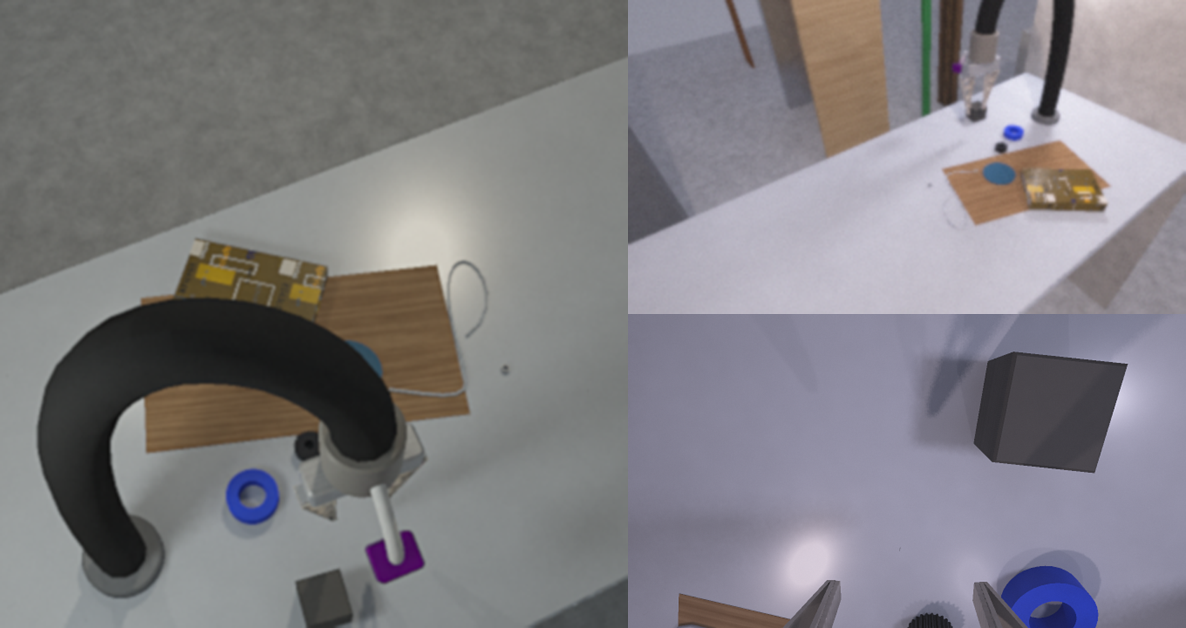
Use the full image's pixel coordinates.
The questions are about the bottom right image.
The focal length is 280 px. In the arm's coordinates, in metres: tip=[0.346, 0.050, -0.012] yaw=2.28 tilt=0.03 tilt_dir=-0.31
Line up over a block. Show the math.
Block: at (1046, 410)
Spot straight below the gripper: (911, 505)
Gap right in the image ~ 0.062 m
Gap up in the image ~ 0.069 m
Image right, in the arm's axes = (cos(yaw), sin(yaw)) = (cos(2.28), sin(2.28)) = (-0.651, 0.759)
Image up, in the arm's axes = (-sin(yaw), cos(yaw)) = (-0.759, -0.651)
Move = gap right * image right + gap up * image up = 0.062 * (-0.651, 0.759) + 0.069 * (-0.759, -0.651) = (-0.093, 0.002) m
New position = tip + move = (0.346, 0.050) + (-0.093, 0.002) = (0.253, 0.052) m
Distance to move = sqrt((-0.093)**2 + 0.002**2) = 0.093 m
Lined up already (within 0.02 m)? 0.093 >= 0.02, so no
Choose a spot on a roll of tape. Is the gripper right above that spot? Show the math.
Roll of tape: at (1050, 589)
Spot straight below the gripper: (911, 505)
Gap right in the image ~ 0.095 m
Gap up in the image ~ -0.050 m
Image right, in the arm's axes = (cos(yaw), sin(yaw)) = (cos(2.28), sin(2.28)) = (-0.651, 0.759)
Image up, in the arm's axes = (-sin(yaw), cos(yaw)) = (-0.759, -0.651)
Move = gap right * image right + gap up * image up = 0.095 * (-0.651, 0.759) + (-0.050) * (-0.759, -0.651) = (-0.024, 0.105) m
New position = tip + move = (0.346, 0.050) + (-0.024, 0.105) = (0.322, 0.155) m
Distance to move = sqrt((-0.024)**2 + 0.105**2) = 0.108 m
Lined up (within 0.02 m)? 0.108 >= 0.02, so no
